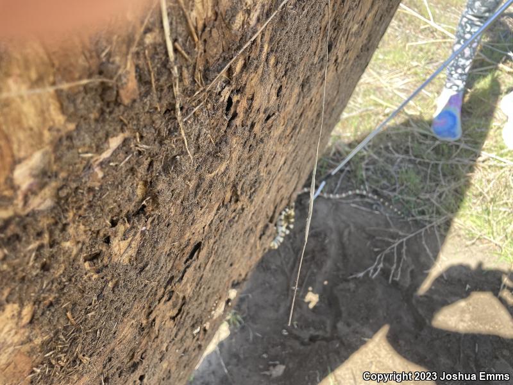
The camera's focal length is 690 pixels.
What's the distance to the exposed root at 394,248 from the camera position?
Somewhere near 8.3 ft.
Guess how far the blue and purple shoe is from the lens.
9.3 ft from the camera.
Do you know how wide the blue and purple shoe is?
Something like 0.3 ft.
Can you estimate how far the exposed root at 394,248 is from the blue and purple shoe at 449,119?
Best guess: 2.1 ft.
